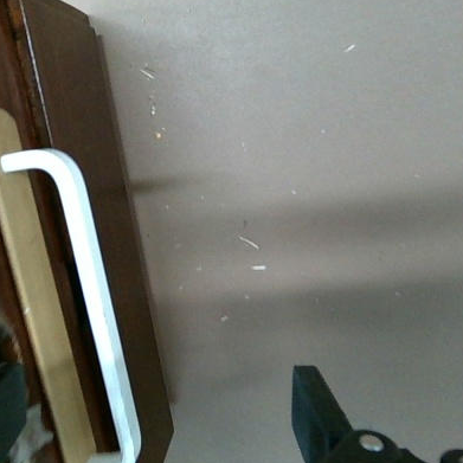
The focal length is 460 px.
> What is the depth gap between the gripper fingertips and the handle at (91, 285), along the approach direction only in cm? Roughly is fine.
~4 cm
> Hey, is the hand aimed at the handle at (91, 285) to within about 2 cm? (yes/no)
No
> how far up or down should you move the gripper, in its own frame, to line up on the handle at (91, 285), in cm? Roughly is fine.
Up 3 cm
